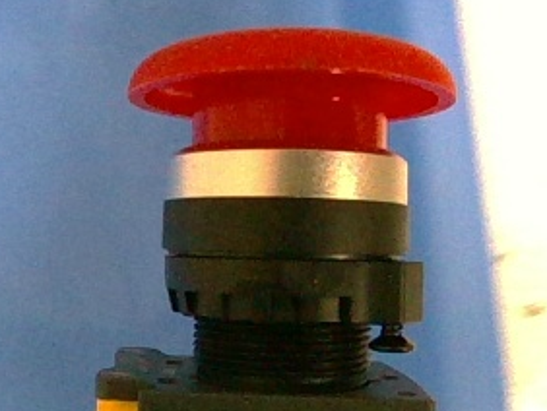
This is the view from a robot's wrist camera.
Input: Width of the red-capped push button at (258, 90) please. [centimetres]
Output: The real-world width of the red-capped push button at (258, 90) is close to 1.2 centimetres.
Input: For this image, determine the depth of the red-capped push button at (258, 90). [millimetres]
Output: In camera coordinates, the red-capped push button at (258, 90) has a depth of 81 millimetres.
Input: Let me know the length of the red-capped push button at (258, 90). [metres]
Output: The estimated length of the red-capped push button at (258, 90) is 0.035 metres.
